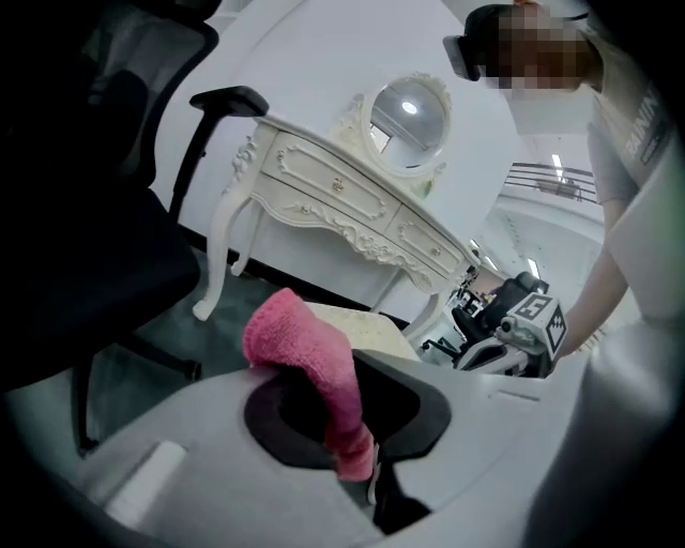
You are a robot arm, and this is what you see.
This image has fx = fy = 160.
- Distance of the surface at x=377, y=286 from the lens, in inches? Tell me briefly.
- The surface at x=377, y=286 appears at a camera distance of 44.3 inches.
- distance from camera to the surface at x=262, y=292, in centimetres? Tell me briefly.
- Along the camera's viewing axis, the surface at x=262, y=292 is 89.5 centimetres out.
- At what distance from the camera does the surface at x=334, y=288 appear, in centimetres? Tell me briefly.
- From where the picture was taken, the surface at x=334, y=288 is about 109.2 centimetres away.
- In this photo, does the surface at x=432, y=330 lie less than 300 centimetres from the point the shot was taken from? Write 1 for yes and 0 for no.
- 1
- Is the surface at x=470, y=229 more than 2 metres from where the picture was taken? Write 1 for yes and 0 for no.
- 0
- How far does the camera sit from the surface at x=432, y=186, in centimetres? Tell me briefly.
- The range from the camera to the surface at x=432, y=186 is 77.9 centimetres.
